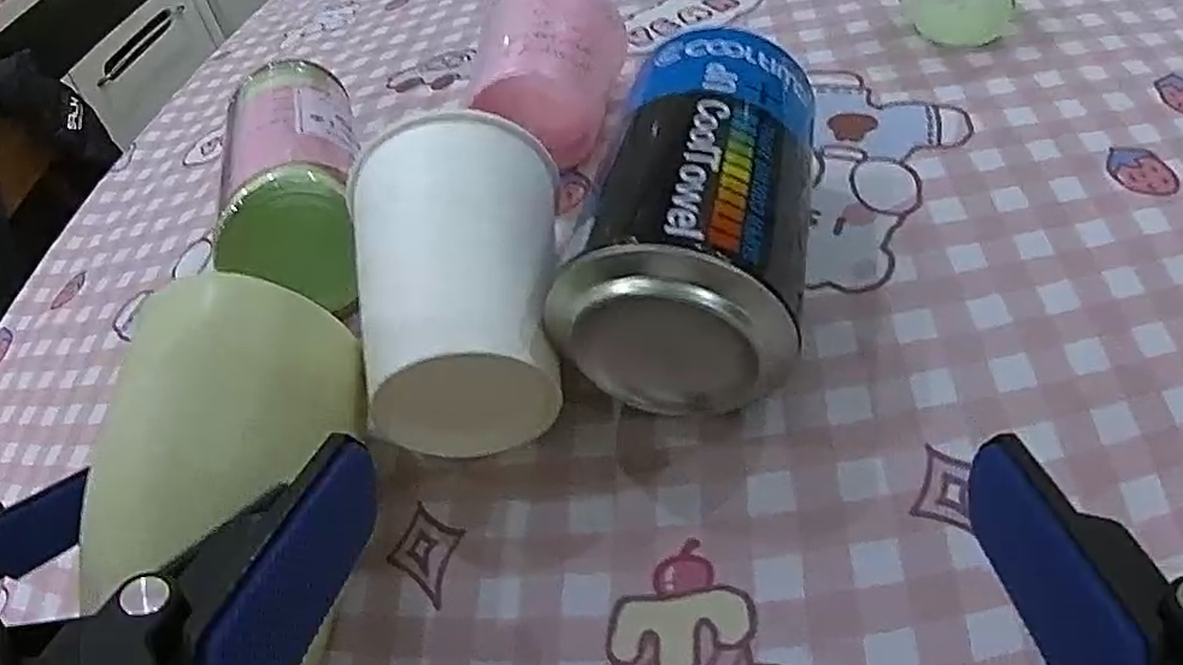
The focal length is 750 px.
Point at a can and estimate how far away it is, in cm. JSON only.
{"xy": [676, 304], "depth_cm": 16.8}
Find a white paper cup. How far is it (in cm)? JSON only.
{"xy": [448, 190], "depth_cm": 21.1}
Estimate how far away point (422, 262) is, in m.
0.20
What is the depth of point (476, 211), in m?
0.21
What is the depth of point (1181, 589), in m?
0.06
